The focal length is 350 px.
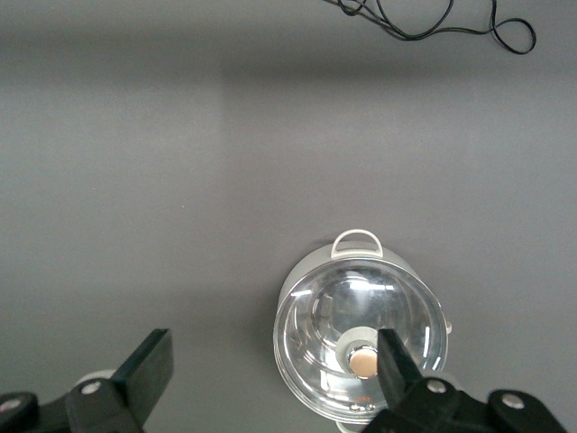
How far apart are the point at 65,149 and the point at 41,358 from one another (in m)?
0.395

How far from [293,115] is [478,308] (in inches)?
18.08

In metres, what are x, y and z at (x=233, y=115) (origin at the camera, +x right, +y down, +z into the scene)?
(-0.099, -0.175, 0.593)

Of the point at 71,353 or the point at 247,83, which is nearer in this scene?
the point at 247,83

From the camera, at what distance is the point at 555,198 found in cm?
57.8

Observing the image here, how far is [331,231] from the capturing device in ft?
1.976

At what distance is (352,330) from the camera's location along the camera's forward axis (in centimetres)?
45.1

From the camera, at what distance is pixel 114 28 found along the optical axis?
0.590 meters

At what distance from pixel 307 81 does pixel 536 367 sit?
0.634 m

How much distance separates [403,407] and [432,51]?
0.608 metres

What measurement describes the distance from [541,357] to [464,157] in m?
0.376

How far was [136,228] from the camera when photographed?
61.9cm

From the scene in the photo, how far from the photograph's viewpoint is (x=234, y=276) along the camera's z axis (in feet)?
2.028

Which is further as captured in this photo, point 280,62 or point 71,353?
point 71,353

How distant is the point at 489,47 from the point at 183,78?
1.668ft

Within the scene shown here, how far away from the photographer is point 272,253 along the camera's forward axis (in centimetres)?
61.1

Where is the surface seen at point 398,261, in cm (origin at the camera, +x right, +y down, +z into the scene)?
(15.6, 6.3, 50.8)

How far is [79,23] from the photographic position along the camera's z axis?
592mm

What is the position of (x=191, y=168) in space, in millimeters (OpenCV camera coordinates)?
(-172, -86, 604)

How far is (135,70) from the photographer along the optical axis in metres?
0.594

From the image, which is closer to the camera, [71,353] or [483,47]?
[483,47]
